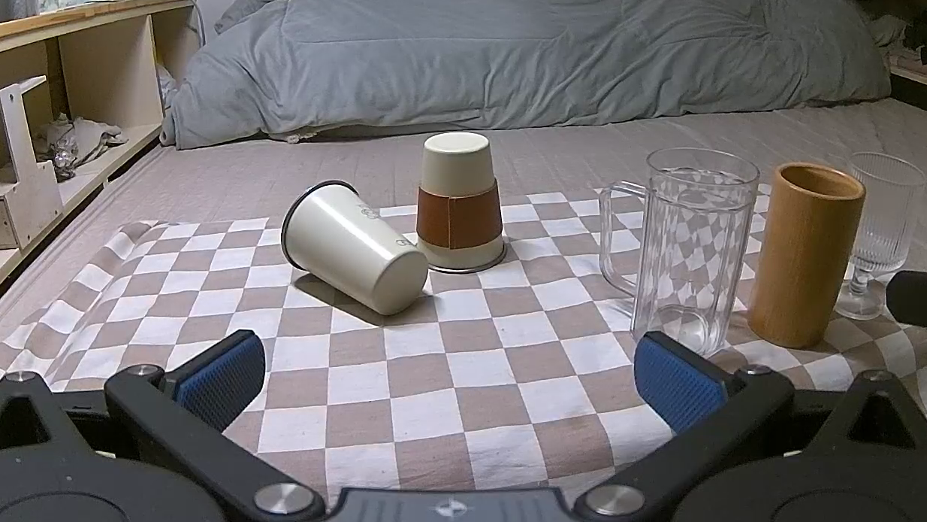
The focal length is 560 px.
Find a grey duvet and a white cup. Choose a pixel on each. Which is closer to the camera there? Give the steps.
Grey duvet: pixel (469, 40), depth ≈ 116.9 cm
White cup: pixel (336, 238), depth ≈ 42.3 cm
Depths: 42.3 < 116.9
Answer: white cup
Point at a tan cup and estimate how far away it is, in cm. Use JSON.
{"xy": [816, 207], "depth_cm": 30.7}
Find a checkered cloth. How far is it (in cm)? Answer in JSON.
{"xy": [502, 380], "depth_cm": 34.7}
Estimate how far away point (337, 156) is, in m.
1.018
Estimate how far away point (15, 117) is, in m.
0.561
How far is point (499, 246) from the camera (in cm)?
49.5
